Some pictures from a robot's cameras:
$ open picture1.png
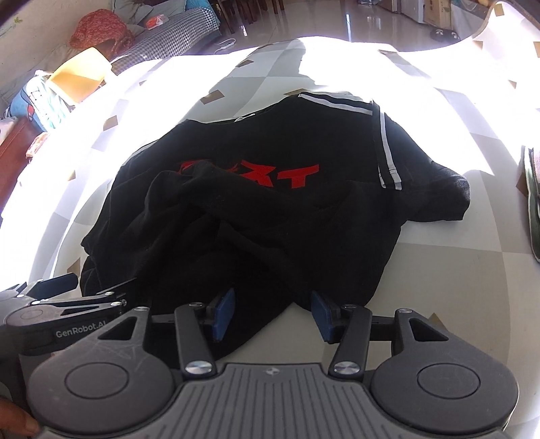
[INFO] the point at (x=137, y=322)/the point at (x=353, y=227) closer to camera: The point at (x=137, y=322)
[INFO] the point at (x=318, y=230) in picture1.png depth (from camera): 8 inches
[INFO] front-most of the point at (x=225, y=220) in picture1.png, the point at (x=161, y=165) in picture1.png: The point at (x=225, y=220) in picture1.png
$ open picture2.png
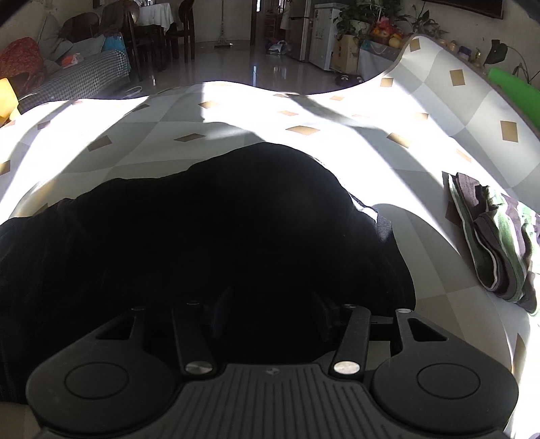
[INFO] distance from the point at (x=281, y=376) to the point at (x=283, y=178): 5 inches
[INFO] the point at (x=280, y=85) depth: 63 inches
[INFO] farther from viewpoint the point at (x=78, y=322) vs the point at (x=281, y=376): The point at (x=78, y=322)
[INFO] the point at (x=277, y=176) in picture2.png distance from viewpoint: 6 inches
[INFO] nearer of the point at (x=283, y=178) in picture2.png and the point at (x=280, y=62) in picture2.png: The point at (x=283, y=178) in picture2.png
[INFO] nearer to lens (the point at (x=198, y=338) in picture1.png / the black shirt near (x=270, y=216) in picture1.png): The point at (x=198, y=338) in picture1.png
